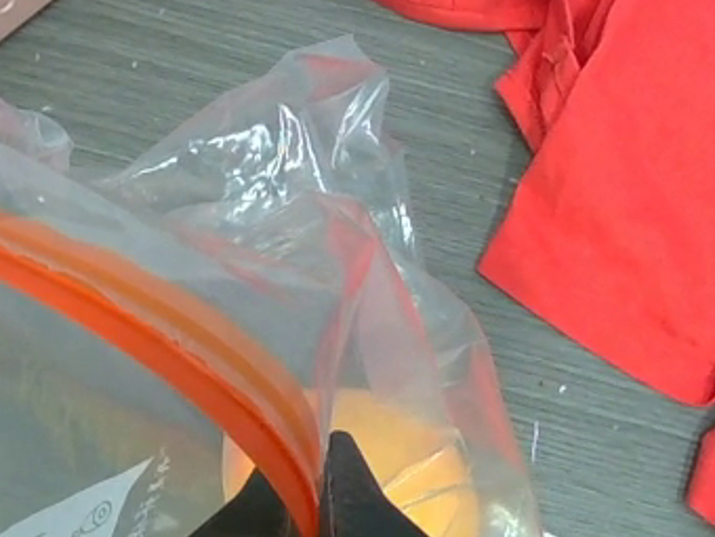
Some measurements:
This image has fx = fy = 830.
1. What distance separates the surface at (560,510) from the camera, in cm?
roughly 32.7 centimeters
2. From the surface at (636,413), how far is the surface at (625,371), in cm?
roughly 1.8 centimeters
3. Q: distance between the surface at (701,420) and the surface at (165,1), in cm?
roughly 29.2 centimeters
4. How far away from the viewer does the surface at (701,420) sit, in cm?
roughly 33.9 centimeters
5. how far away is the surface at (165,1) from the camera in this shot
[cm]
roughly 37.5 centimeters
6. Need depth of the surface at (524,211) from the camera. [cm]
roughly 34.5 centimeters
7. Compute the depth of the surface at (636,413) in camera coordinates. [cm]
roughly 33.9 centimeters
